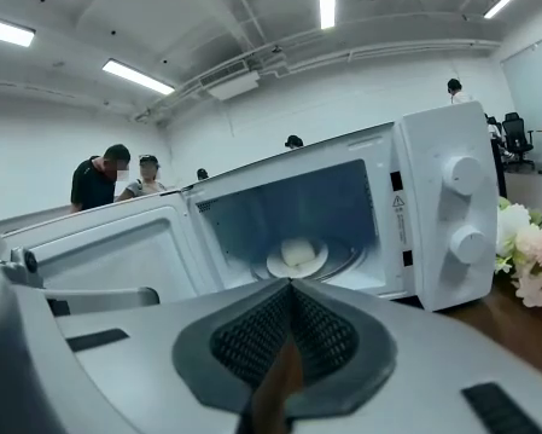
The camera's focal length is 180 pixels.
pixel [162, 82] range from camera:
2.3m
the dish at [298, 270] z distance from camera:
0.3m
